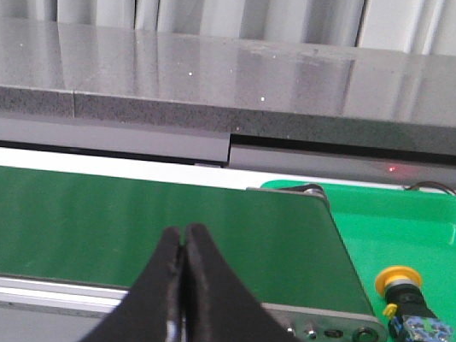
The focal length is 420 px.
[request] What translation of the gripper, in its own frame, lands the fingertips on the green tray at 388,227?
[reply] Right 22.2 cm / down 17.8 cm / forward 30.0 cm
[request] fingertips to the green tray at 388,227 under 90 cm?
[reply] Yes
